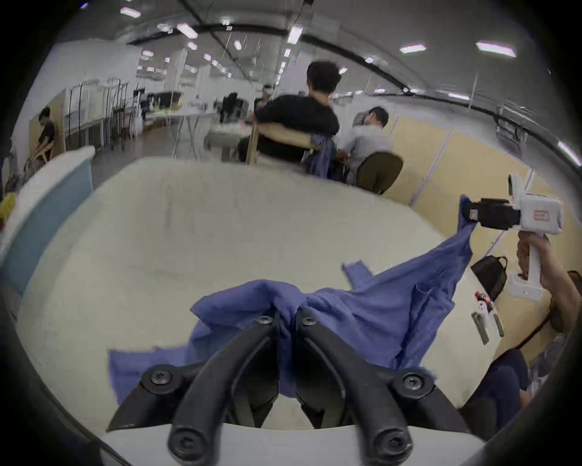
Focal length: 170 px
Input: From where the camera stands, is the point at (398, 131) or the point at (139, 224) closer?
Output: The point at (139, 224) is closer.
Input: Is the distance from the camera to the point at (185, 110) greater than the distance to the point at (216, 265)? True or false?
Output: true
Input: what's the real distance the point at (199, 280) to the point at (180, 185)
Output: Looks like 42.0cm.
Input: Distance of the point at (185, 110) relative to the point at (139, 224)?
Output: Just about 117.4cm.
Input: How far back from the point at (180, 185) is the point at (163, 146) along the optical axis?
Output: The point at (163, 146) sits 185.9cm further back.
